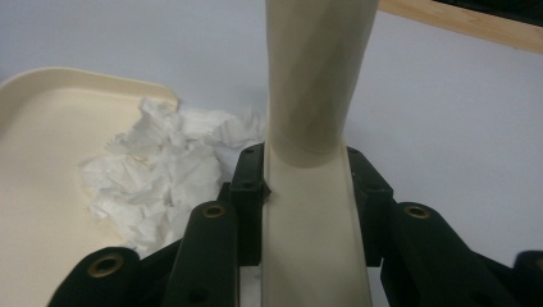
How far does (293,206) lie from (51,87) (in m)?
0.236

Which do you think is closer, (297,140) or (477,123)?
(297,140)

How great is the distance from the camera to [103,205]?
0.550 feet

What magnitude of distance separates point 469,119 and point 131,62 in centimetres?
28.6

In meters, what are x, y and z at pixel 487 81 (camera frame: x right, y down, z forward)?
(0.190, -0.064, 0.243)

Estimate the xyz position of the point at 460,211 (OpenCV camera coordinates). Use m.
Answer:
(0.119, 0.037, 0.174)

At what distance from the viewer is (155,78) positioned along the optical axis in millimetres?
233

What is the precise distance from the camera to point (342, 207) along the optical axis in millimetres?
79

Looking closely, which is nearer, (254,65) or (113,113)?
(113,113)

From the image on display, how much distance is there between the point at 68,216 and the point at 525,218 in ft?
0.918

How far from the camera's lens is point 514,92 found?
23.6 cm

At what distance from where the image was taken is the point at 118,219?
6.36 inches

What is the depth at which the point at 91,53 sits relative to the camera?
250 millimetres

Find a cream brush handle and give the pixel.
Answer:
(316, 77)

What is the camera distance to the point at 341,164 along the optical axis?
0.089 metres

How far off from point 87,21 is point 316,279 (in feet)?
1.078

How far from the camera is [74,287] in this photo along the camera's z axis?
0.052 meters

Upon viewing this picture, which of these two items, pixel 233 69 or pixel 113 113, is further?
pixel 233 69
